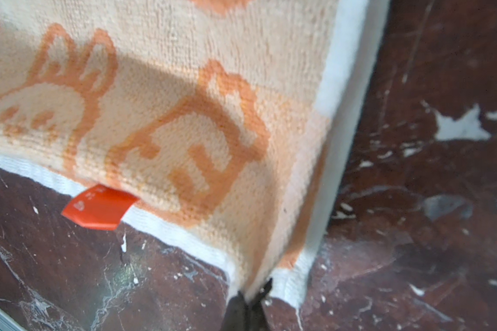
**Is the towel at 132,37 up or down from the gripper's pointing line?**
Up

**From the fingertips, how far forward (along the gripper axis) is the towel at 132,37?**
41 mm

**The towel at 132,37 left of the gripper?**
Yes

